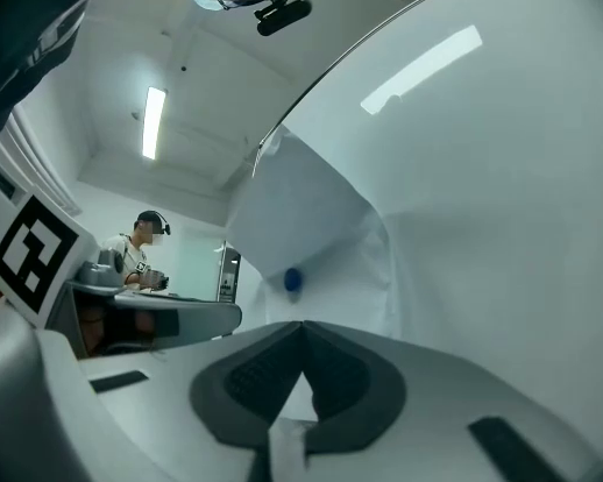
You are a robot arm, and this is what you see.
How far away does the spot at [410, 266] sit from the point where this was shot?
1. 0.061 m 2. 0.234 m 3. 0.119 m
3
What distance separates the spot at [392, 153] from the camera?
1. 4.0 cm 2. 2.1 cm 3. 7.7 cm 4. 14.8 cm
4
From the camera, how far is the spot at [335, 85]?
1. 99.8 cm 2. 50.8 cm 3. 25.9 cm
3
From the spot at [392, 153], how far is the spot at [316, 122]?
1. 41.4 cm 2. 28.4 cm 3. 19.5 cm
3
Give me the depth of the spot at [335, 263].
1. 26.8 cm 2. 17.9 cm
2
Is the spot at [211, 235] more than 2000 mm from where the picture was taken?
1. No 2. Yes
2
